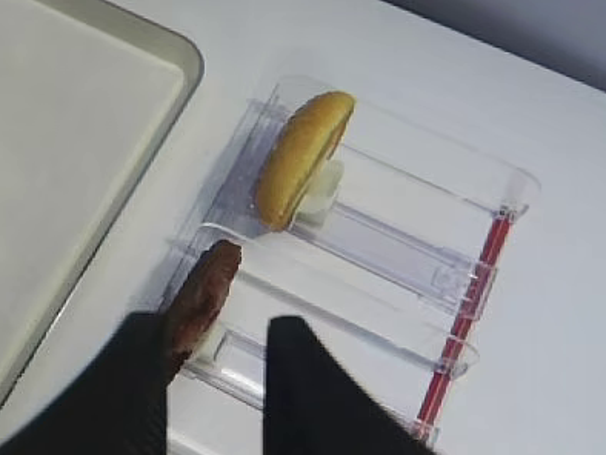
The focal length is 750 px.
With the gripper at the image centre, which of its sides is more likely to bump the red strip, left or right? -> right
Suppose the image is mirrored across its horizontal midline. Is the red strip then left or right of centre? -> right
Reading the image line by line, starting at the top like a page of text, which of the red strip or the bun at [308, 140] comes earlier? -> the bun
